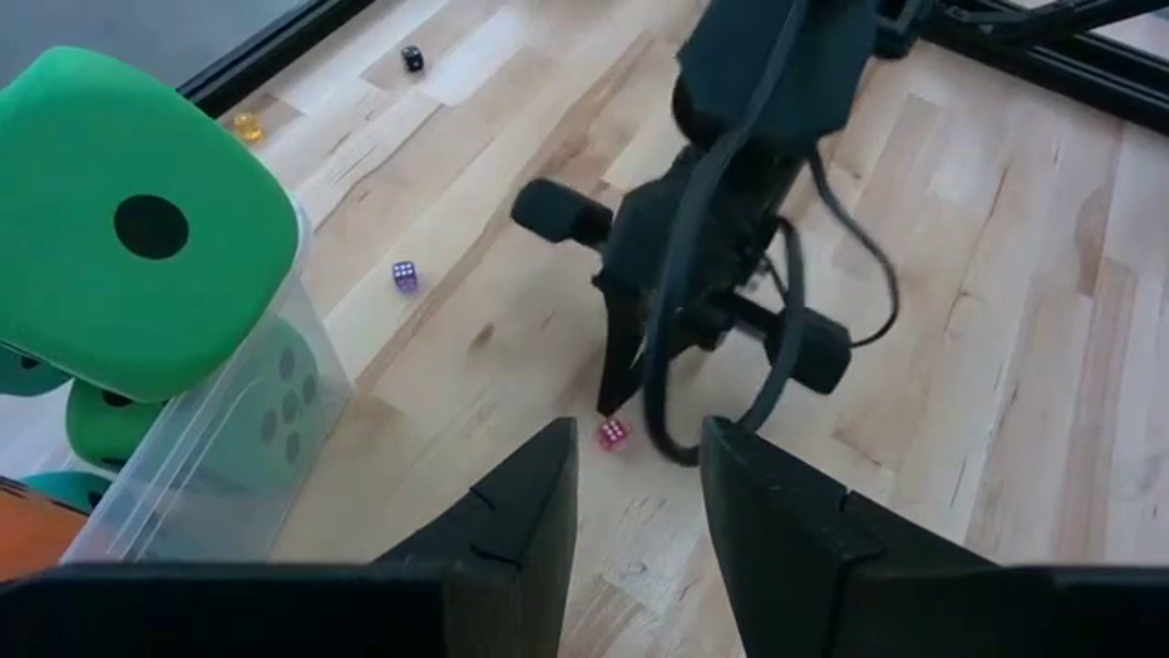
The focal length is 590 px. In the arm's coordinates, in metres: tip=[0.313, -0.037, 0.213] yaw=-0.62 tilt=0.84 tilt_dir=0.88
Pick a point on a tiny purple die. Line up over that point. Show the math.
Tiny purple die: at (404, 267)
Where the gripper would land: (577, 573)
Error right in the image ≈ -0.114 m
Error up in the image ≈ 0.182 m
Image right, in the arm's axes = (cos(yaw), sin(yaw)) = (cos(-0.62), sin(-0.62)) = (0.814, -0.581)
Image up, in the arm's axes = (-sin(yaw), cos(yaw)) = (0.581, 0.814)
Move = error right * image right + error up * image up = -0.114 * (0.814, -0.581) + 0.182 * (0.581, 0.814) = (0.013, 0.214) m
Goal = tip + move = (0.313, -0.037) + (0.013, 0.214) = (0.326, 0.177) m
Distance to move = sqrt(0.013^2 + 0.214^2) = 0.214 m
Already lined up (within 0.02 m)? 0.214 >= 0.02, so no
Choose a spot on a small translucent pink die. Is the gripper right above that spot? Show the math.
Small translucent pink die: at (610, 432)
Where the gripper would land: (577, 573)
Error right in the image ≈ 0.019 m
Error up in the image ≈ 0.078 m
Image right, in the arm's axes = (cos(yaw), sin(yaw)) = (cos(-0.62), sin(-0.62)) = (0.814, -0.581)
Image up, in the arm's axes = (-sin(yaw), cos(yaw)) = (0.581, 0.814)
Move = error right * image right + error up * image up = 0.019 * (0.814, -0.581) + 0.078 * (0.581, 0.814) = (0.061, 0.052) m
Goal = tip + move = (0.313, -0.037) + (0.061, 0.052) = (0.374, 0.015) m
Distance to move = sqrt(0.061^2 + 0.052^2) = 0.080 m
Lined up (within 0.02 m)? 0.080 >= 0.02, so no
